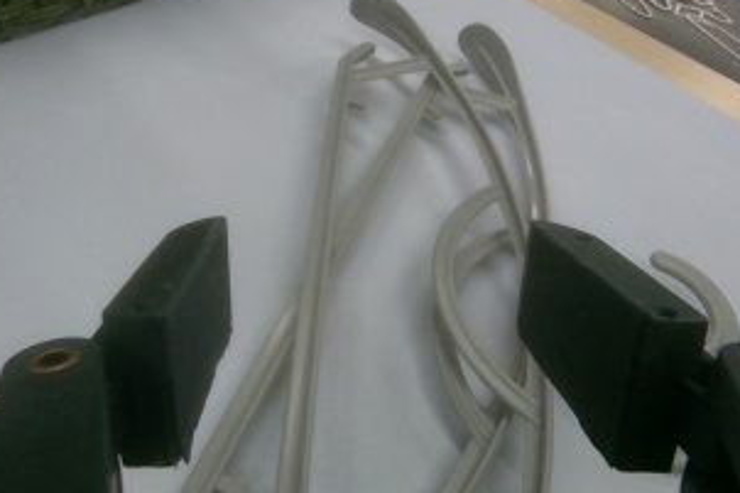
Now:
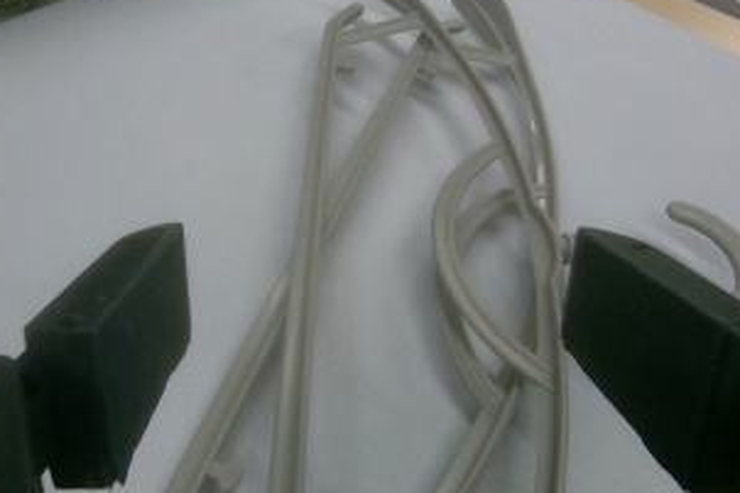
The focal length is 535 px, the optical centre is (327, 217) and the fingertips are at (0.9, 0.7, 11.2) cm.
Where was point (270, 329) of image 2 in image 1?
[278, 353]
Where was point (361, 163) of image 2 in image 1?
[369, 195]
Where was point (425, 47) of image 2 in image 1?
[432, 88]
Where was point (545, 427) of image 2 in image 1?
[530, 458]
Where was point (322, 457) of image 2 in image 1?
[322, 476]
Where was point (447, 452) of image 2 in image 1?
[438, 477]
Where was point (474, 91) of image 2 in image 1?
[475, 133]
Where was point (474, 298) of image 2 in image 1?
[467, 330]
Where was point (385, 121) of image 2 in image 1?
[393, 156]
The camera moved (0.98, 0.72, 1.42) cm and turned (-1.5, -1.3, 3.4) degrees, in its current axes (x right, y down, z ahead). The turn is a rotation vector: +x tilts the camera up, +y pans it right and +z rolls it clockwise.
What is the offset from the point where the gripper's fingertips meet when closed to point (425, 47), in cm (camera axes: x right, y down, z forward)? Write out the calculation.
Same point in image 1: (432, 88)
Lens distortion: small
With the camera's turn undone = (432, 88) rotated by (1.5, 1.3, -3.4) degrees = (437, 66)
Parallax in y = 66 − 47 = 19 px
Pixels from centre = 66 − 217 = -151 px
Depth = (focal length × move down − pixels from centre × move ahead) / parallax = (535 × 0.72 − (-151) × 1.42) / 19 = (385.2 − (-214.42)) / 19 = 599.62 / 19 = 31.6 cm
Right of the camera = (x − centre x) × depth / focal length = (425 − 327) × 31.6 / 535 = 5.8 cm
Down from the camera = (y − centre y) × depth / focal length = (47 − 217) × 31.6 / 535 = -10.0 cm
From the fingertips = (right, down, depth) − fingertips = (5.8, -10.0, 31.6) − (0.9, 0.7, 11.2) = (4.9, -10.7, 20.4) cm
Is that point where the fingertips would close? no
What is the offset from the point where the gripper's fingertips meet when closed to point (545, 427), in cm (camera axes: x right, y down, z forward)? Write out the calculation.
Same point in image 1: (530, 458)
Lens distortion: small
With the camera's turn undone = (530, 458) rotated by (1.5, 1.3, -3.4) degrees = (555, 431)
Parallax in x = 555 − 545 = 10 px
Pixels from centre = 555 − 327 = 228 px
Depth = (focal length × move right − pixels from centre × move ahead) / parallax = (535 × 0.98 − 228 × 1.42) / 10 = (524.3 − 323.76) / 10 = 200.54 / 10 = 20.1 cm
Right of the camera = (x − centre x) × depth / focal length = (545 − 327) × 20.1 / 535 = 8.2 cm
Down from the camera = (y − centre y) × depth / focal length = (427 − 217) × 20.1 / 535 = 7.9 cm
From the fingertips = (right, down, depth) − fingertips = (8.2, 7.9, 20.1) − (0.9, 0.7, 11.2) = (7.3, 7.2, 8.9) cm
Is that point where the fingertips would close? no
